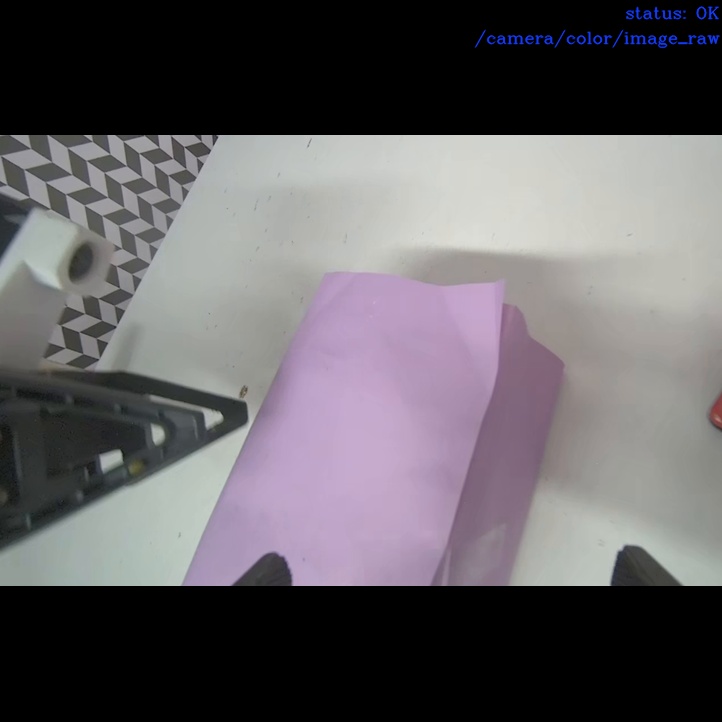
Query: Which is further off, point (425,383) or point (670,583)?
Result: point (425,383)
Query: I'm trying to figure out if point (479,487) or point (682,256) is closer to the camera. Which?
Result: point (479,487)
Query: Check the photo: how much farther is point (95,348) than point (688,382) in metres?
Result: 0.491
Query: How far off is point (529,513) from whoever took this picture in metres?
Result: 0.187
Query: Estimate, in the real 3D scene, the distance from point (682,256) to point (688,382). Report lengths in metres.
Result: 0.069
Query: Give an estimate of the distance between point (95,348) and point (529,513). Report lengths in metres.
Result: 0.664
